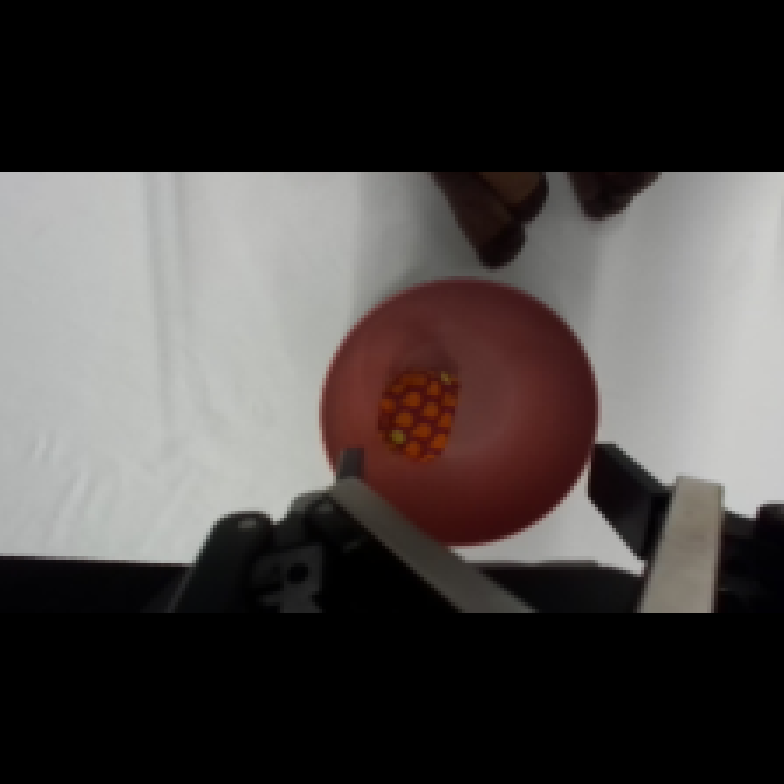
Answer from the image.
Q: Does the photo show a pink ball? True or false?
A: False.
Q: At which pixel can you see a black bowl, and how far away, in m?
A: No black bowl in this image.
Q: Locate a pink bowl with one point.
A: 526,376
